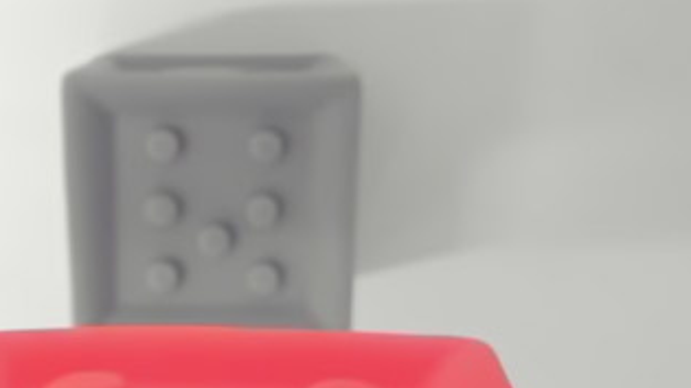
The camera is 0.26 metres above the work surface.
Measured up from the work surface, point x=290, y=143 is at 0.05 metres.
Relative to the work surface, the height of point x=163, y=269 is 0.05 metres.
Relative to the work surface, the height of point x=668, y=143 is 0.00 metres.
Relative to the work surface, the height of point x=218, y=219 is 0.05 metres.
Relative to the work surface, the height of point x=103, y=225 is 0.05 metres.
